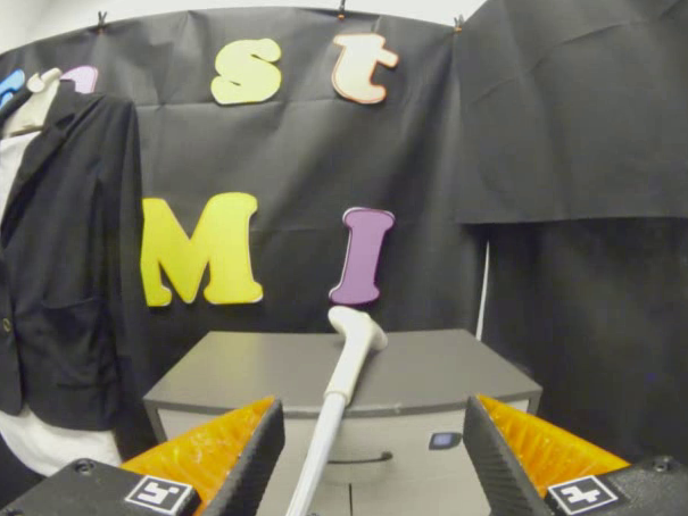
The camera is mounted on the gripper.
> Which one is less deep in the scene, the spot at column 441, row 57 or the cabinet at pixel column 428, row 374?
cabinet at pixel column 428, row 374
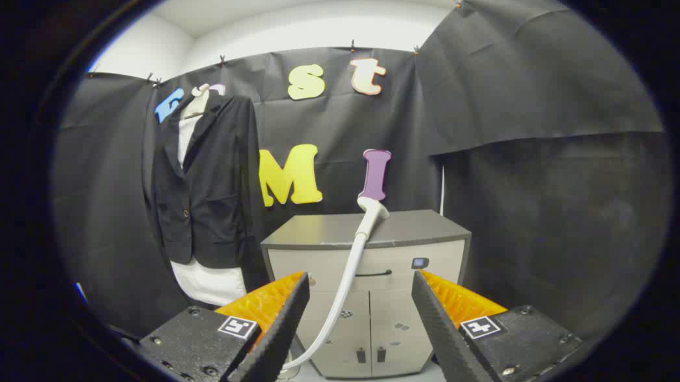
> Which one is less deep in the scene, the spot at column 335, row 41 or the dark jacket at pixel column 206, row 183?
dark jacket at pixel column 206, row 183
